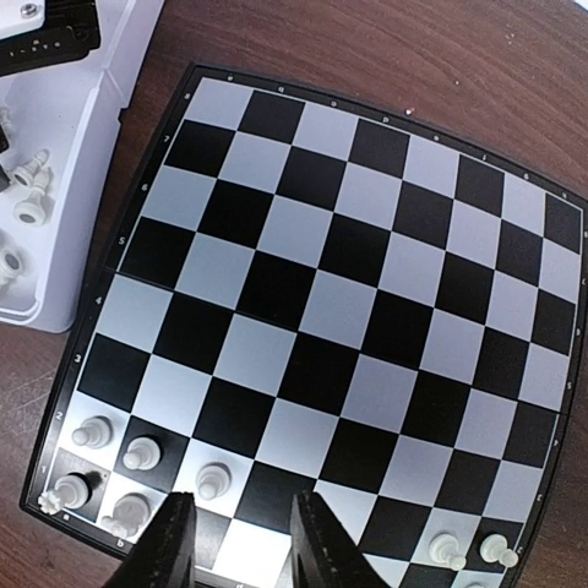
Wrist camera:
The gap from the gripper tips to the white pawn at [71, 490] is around 12.5cm.
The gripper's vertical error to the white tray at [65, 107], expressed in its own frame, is 10.1cm up.
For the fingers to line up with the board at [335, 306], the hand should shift 4.5cm right.
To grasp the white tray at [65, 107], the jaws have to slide left.
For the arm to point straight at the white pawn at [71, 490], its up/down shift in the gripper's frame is 7.3cm down.
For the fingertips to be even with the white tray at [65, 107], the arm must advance 21.2cm.
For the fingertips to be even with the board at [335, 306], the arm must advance 11.4cm.
